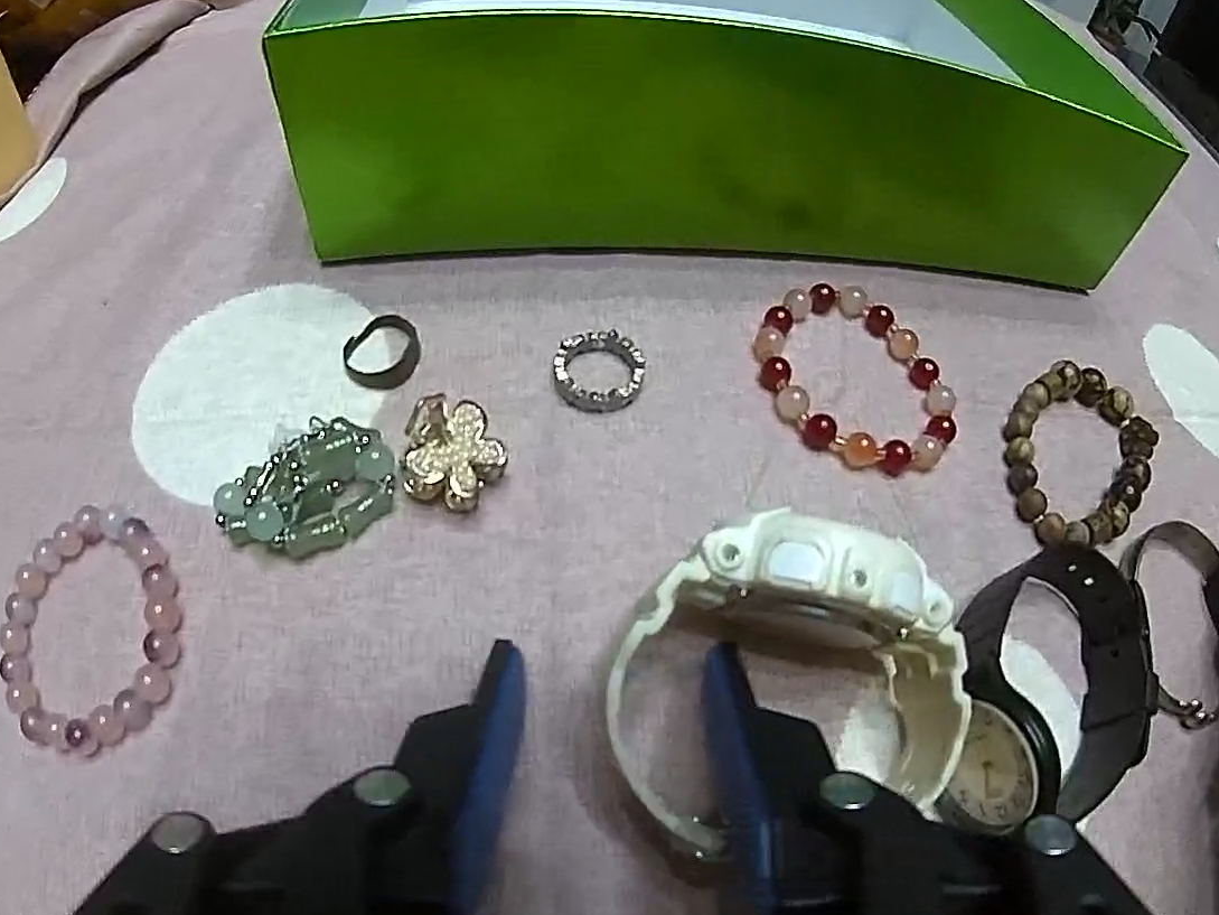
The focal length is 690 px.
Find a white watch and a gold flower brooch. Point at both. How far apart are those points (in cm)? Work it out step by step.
White watch: at (791, 661), depth ~ 13.5 cm
Gold flower brooch: at (456, 454), depth ~ 13.8 cm
Gap across the image ~ 8.1 cm
Depth gap = 13.8 - 13.5 = 0.3 cm
Total distance = sqrt(gap across the image**2 + depth gap**2) = sqrt(8.1**2 + 0.3**2) = 8.1 cm
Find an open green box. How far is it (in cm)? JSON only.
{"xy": [702, 146], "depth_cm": 15.7}
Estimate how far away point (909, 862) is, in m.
0.065
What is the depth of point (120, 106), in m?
0.224
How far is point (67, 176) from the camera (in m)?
0.197
